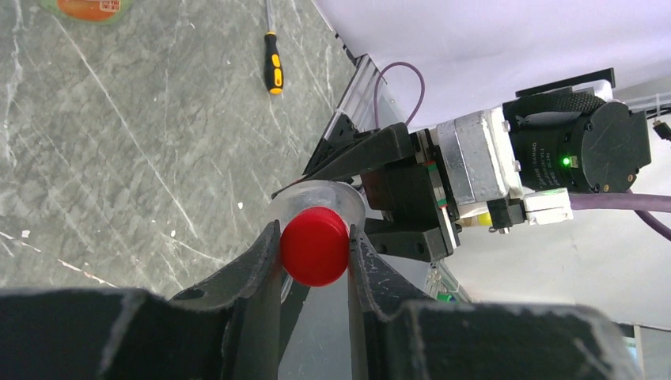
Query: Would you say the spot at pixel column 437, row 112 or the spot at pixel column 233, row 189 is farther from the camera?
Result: The spot at pixel column 437, row 112.
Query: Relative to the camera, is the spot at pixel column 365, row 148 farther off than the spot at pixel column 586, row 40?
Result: No.
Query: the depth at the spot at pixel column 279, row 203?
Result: 20.2 cm.
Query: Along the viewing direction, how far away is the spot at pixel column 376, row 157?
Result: 22.4 cm.
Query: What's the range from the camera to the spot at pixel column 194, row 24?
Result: 48.4 cm.
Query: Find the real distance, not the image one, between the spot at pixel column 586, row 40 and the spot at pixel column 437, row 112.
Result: 32.6 cm.
